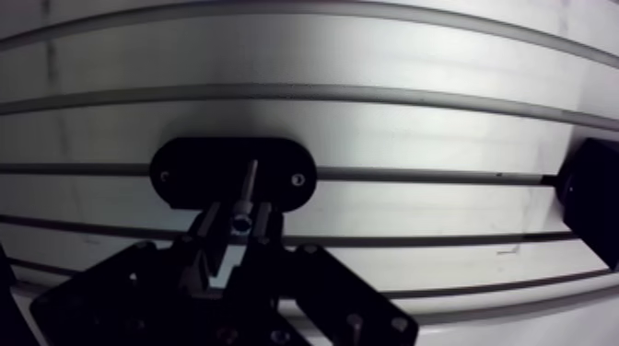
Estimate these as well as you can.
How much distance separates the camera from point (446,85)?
193 mm

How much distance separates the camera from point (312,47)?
186 mm

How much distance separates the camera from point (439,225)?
232 mm

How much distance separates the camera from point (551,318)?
264 mm

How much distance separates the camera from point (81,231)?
239 mm

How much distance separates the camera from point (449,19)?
182 mm

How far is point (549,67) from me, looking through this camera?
185 mm

